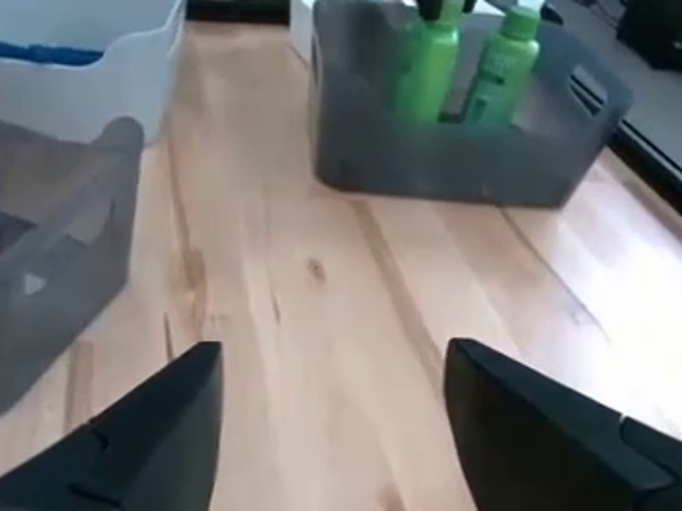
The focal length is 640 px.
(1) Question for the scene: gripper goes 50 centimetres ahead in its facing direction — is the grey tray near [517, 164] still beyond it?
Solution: Nope.
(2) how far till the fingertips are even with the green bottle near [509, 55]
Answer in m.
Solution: 0.357 metres.
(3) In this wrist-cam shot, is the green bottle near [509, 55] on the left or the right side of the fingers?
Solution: Right.
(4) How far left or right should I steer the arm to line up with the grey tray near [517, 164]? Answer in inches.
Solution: Right 5.3 inches.
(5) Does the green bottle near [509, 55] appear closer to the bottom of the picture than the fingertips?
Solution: Nope.
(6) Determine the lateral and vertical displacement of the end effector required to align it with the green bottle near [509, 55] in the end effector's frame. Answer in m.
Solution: Right 0.140 metres; up 0.038 metres.
